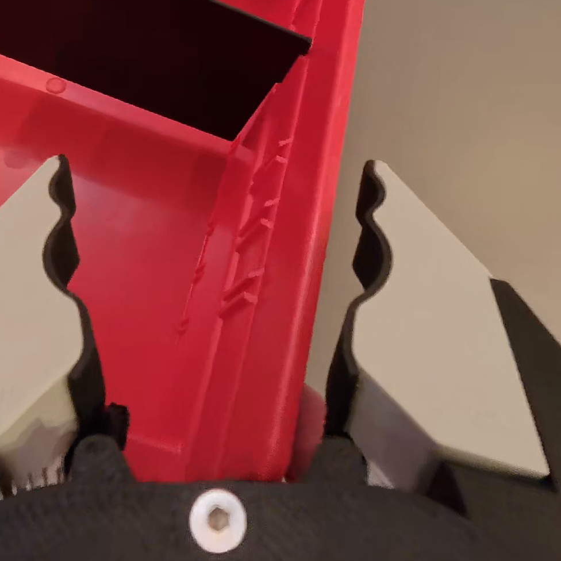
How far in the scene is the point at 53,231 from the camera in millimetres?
91

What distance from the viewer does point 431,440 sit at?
2.73 inches

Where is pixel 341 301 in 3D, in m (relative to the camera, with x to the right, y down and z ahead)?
(0.026, 0.006, 0.229)

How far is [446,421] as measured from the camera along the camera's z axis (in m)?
0.07

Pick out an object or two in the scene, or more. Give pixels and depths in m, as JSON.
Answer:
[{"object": "red bin", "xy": [333, 129], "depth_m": 0.125}]

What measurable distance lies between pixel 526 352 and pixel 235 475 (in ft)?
0.20

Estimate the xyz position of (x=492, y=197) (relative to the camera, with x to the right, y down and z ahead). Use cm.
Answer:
(12.1, -5.3, 28.5)

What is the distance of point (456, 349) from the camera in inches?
3.22

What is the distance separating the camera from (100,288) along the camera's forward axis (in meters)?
0.18

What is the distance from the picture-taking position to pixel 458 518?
0.193 feet

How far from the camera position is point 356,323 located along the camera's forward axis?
8.3 cm

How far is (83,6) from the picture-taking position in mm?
151
